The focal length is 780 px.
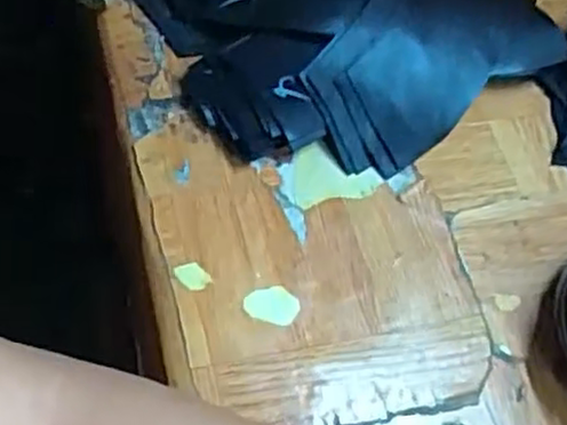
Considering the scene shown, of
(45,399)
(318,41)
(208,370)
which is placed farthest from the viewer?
(318,41)

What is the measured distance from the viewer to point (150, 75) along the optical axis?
1.569 ft

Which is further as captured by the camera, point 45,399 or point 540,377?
point 540,377

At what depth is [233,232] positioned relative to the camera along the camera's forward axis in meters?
0.424

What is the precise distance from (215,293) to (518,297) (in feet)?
0.534

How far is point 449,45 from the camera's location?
0.497 meters

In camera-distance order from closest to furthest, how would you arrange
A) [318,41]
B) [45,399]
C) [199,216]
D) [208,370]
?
[45,399]
[208,370]
[199,216]
[318,41]

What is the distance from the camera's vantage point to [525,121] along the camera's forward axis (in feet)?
1.663

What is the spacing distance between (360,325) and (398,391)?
0.123 feet

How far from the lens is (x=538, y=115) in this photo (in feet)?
1.684

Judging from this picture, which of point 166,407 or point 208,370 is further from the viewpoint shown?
point 208,370

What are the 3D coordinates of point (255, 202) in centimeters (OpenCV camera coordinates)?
(-1.6, -0.5, 43.8)

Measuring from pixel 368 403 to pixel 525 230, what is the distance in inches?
5.75

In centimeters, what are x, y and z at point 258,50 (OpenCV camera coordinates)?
(-1.6, -9.7, 47.3)

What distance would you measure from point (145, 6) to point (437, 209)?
0.750ft

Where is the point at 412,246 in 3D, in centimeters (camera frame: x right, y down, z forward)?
(6.9, 1.8, 43.8)

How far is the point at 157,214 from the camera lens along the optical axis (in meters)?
0.422

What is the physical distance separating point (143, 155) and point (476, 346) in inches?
8.08

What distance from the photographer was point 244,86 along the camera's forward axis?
46.0cm

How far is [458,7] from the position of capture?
0.520m

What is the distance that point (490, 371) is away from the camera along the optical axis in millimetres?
407

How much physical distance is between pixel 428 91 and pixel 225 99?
121 mm
